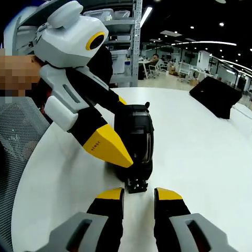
1. So how far is the case seen at (135,138) from the small metal blade hook seen at (137,184)?
A) 5.0 inches
B) 2.4 inches
C) 1.1 inches
D) 0.5 inches
B
2. Checking: how far is the small metal blade hook seen at (137,184) from my camera right now?
A) 5.0 inches
B) 7.7 inches
A
3. what depth is the case seen at (135,138) at
A) 4.7 inches
B) 3.0 inches
A
4. Can you see whether point (217,142) or point (146,82) is farther from the camera?
A) point (217,142)
B) point (146,82)
B
5. depth from camera for point (213,113)
A) 12.5 inches
B) 20.3 inches
A
6. Estimate depth: point (195,71).
A) 199.6 inches
B) 139.4 inches
B
7. In this photo, does point (128,195) lie less than 2 inches from the point the shot was taken from?
A) Yes
B) No
B
8. Need depth of point (151,69) from the camera.
A) 69.0 inches
B) 146.4 inches
C) 310.6 inches
D) 659.1 inches
B
